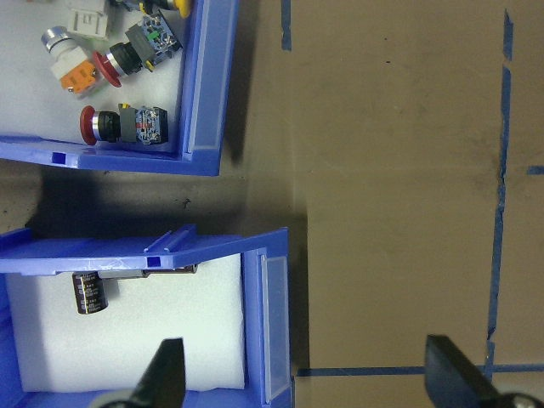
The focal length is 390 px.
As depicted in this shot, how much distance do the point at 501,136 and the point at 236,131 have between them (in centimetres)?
29.3

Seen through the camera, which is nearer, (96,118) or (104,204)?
(96,118)

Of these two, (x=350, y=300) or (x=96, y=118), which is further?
(x=350, y=300)

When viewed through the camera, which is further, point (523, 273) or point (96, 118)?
point (523, 273)

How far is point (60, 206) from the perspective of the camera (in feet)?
1.47

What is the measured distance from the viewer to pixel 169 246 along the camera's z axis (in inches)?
13.33

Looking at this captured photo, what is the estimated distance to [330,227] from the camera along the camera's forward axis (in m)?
0.45

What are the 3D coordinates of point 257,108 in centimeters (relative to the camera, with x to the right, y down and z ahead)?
(-2.0, -10.4, 43.1)

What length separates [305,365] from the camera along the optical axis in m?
0.47

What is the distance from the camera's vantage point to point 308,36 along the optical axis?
1.381 ft

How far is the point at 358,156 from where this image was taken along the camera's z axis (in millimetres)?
437

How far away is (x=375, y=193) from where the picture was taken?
44.3cm

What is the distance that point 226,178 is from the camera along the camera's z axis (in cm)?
44.2

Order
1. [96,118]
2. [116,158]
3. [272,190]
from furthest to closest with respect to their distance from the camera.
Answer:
[272,190] > [96,118] > [116,158]

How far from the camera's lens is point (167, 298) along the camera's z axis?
0.43 meters

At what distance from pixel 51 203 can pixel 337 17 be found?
37.9 centimetres

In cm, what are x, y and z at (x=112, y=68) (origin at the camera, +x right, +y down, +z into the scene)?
(-16.3, -13.5, 39.3)

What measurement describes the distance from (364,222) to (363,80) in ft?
0.51

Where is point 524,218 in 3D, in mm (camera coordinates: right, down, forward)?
(282, 18, 445)

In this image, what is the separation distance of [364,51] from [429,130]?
0.368 ft

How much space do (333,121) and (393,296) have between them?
8.42 inches

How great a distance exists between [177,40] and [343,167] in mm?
219

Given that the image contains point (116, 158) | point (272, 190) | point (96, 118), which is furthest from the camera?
point (272, 190)
